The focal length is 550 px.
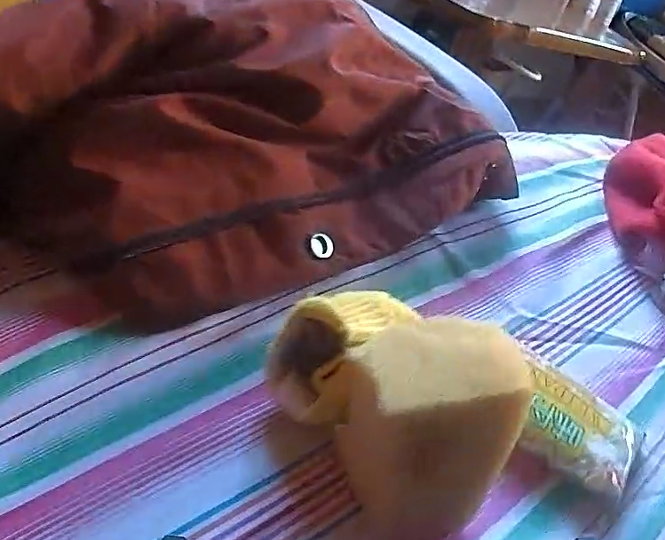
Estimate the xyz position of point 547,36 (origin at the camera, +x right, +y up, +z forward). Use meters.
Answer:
(0.333, 0.400, 0.796)

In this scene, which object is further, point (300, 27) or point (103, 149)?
point (300, 27)

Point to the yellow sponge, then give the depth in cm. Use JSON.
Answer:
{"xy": [428, 436], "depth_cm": 15.5}

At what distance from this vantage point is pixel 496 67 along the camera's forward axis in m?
1.009

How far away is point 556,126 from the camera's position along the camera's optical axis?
117.4cm

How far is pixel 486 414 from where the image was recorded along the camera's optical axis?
0.511 ft

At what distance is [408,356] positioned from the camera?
16.7cm

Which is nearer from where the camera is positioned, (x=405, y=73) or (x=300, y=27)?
(x=300, y=27)

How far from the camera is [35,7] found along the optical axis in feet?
0.756

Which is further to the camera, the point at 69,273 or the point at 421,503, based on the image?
the point at 69,273

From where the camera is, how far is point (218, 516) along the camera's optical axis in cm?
18.5

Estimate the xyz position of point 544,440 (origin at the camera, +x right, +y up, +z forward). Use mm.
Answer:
(95, -74, 223)

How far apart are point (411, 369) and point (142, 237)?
0.140 m

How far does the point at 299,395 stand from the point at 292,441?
24 mm

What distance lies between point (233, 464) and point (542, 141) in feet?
1.386

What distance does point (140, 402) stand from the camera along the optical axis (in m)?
0.213

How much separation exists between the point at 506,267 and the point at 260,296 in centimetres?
15.7

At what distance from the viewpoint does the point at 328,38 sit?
0.949ft
